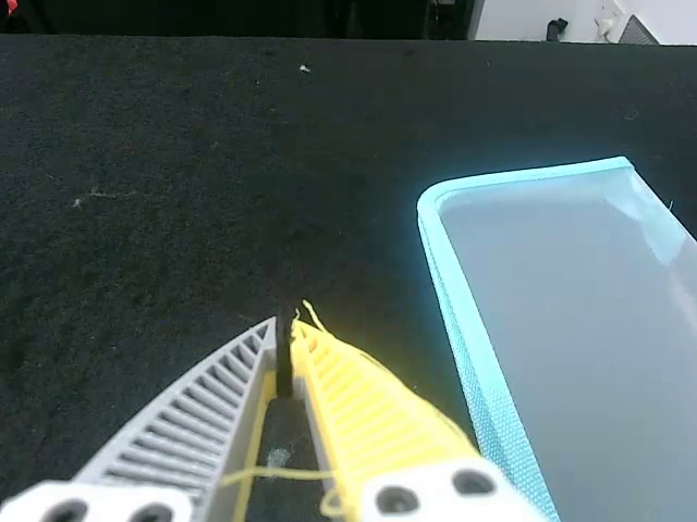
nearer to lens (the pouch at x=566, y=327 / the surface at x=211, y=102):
the pouch at x=566, y=327
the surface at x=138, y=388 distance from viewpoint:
259 millimeters
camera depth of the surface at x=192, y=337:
280 millimeters
